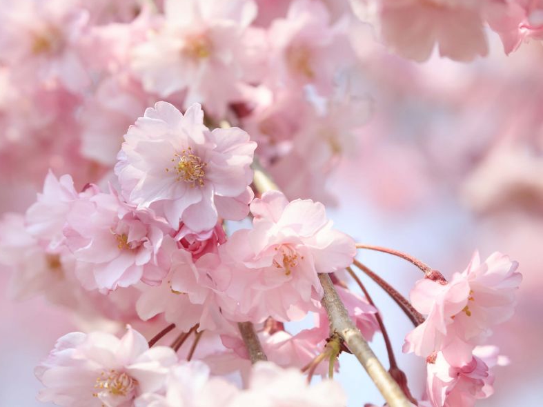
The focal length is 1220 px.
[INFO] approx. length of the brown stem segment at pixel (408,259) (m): 0.02
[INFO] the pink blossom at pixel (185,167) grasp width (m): 0.03
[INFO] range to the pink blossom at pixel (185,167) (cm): 27
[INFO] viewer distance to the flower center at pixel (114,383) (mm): 268
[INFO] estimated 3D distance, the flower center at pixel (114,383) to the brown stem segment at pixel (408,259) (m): 0.07
